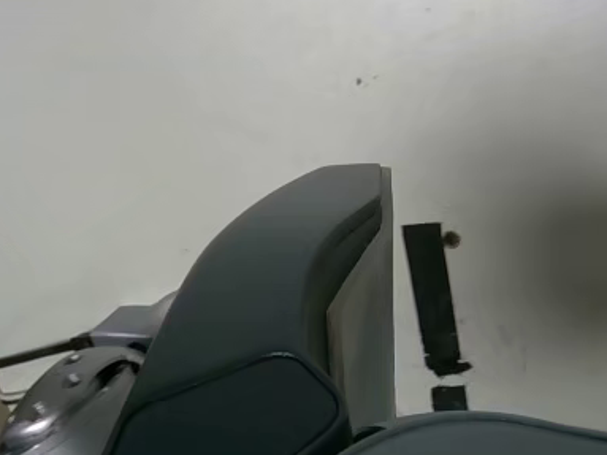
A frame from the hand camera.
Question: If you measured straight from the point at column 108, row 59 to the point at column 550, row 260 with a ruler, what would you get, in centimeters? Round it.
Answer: around 23 centimeters

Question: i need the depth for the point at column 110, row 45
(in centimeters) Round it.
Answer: around 31 centimeters

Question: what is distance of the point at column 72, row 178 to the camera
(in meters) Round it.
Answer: around 0.34 meters

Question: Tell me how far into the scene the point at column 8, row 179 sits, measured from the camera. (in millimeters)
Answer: around 348 millimeters

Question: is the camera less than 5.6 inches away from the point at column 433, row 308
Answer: no

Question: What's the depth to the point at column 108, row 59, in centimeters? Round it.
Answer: around 31 centimeters

